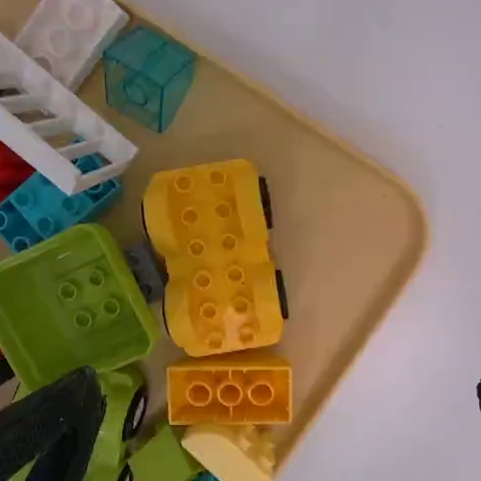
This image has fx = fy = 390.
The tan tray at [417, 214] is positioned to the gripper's right.
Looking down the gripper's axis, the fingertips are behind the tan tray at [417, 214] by 13.3 cm.
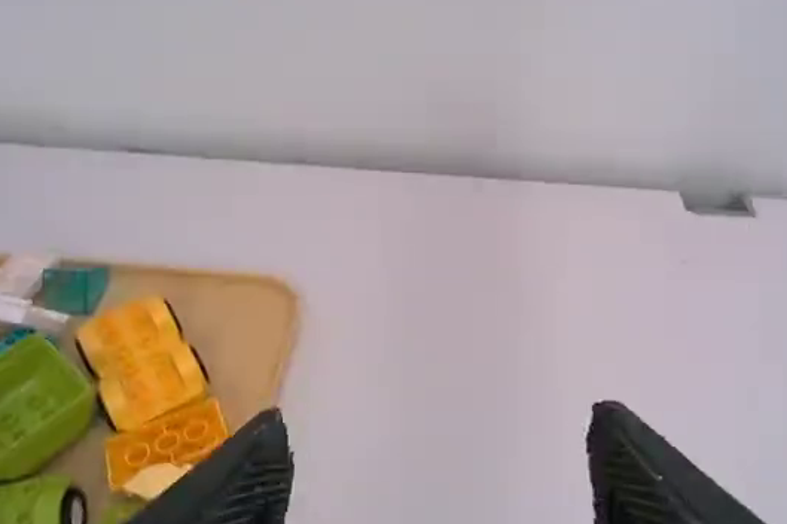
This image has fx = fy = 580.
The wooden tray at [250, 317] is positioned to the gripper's left.
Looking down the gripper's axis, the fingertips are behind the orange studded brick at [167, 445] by 17.5 cm.
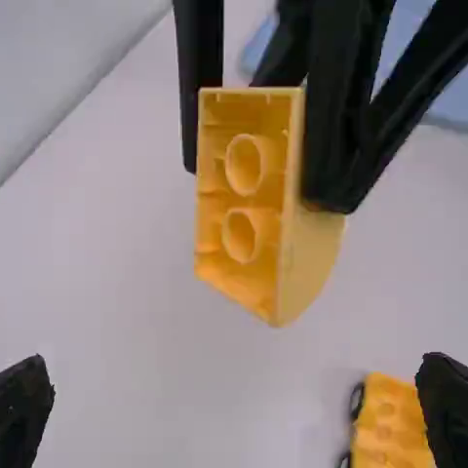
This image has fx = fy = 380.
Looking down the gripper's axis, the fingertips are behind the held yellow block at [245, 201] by 0.8 cm.
